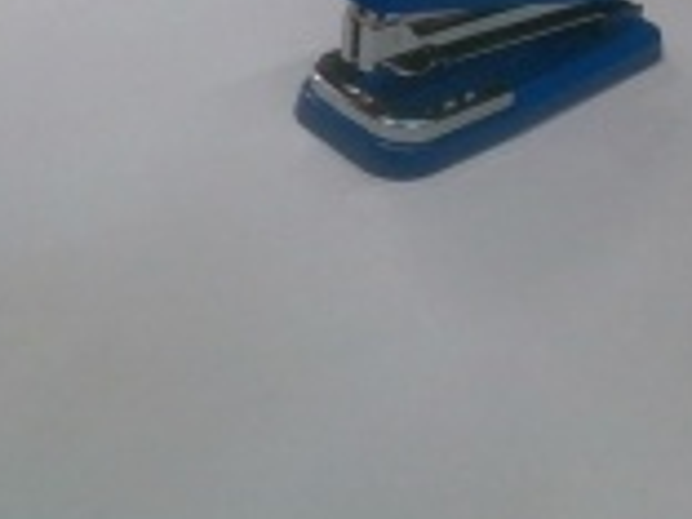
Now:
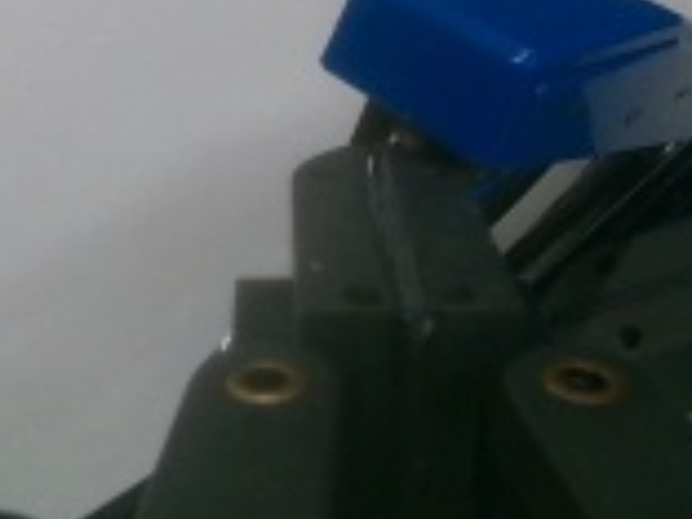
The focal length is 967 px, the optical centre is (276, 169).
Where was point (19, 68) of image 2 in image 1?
out of view
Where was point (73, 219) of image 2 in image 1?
[249, 42]
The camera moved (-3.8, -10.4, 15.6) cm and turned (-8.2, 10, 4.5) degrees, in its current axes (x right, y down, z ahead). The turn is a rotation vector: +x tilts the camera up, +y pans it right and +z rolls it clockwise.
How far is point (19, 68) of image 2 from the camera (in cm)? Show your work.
Same point in image 1: out of view, so can't triangulate
Estimated depth ≈ 22.0 cm
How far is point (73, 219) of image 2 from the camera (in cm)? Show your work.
Same point in image 1: (249, 42)
Lens distortion: small
With the camera's turn undone = (249, 42) rotated by (8.2, -10, -4.5) degrees = (58, -98)
Shift in y = -98 - 219 = -317 px
Pixels from centre = -98 - 169 = -267 px
Depth = (focal length × move down - pixels from centre × move ahead) / shift = (967 × (-10.4) - (-267) × 15.6) / (-317) = (-10056.8 - (-4165.2)) / (-317) = -5891.6 / (-317) = 18.6 cm
